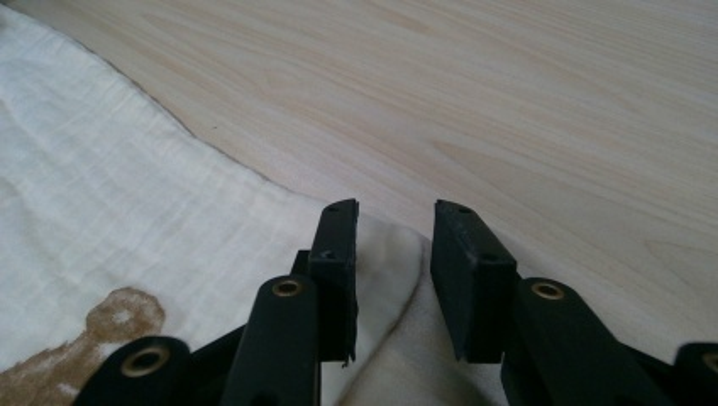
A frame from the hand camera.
Taking depth into account, what's the distance between the spot at pixel x=451, y=53 and the spot at pixel x=253, y=198?
=> 11 cm
Could you estimate how far the spot at pixel x=668, y=137 is from the camera?
=> 13 cm
Can you tell how far the cloth located at x=127, y=210 is from the camera?
=> 14 cm
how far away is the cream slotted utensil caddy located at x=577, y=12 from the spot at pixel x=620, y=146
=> cream slotted utensil caddy not visible
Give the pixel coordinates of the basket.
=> no basket visible
